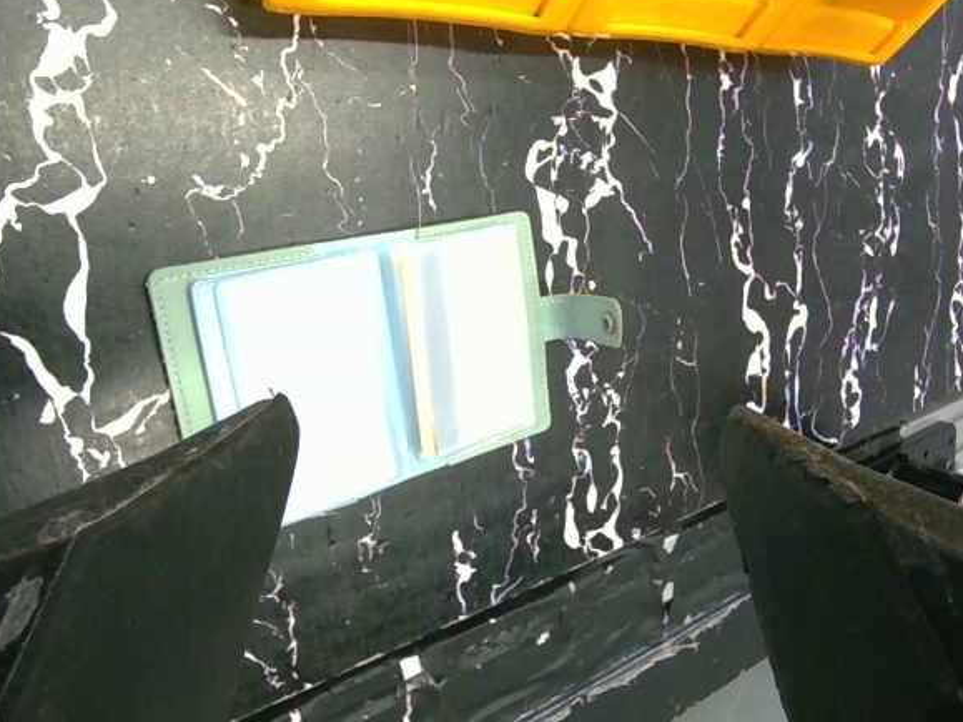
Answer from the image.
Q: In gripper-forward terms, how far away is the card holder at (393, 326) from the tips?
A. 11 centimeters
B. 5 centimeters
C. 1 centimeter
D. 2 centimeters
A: A
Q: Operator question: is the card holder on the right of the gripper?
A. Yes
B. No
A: B
